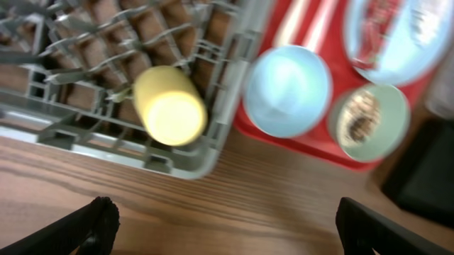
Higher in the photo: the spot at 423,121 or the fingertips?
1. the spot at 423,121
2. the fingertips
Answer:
1
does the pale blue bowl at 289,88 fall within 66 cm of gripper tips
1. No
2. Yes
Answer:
2
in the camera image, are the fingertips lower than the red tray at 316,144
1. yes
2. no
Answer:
1
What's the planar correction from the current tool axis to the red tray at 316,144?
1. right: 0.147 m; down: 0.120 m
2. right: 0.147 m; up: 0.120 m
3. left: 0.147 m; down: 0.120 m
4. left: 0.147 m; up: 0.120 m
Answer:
1
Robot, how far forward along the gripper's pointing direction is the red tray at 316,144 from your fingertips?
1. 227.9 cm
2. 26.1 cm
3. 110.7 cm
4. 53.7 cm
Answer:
2
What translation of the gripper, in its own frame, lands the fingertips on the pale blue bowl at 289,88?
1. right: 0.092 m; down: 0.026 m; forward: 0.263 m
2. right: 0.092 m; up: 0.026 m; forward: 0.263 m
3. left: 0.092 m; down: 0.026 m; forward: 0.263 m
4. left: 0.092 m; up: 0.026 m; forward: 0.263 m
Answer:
1
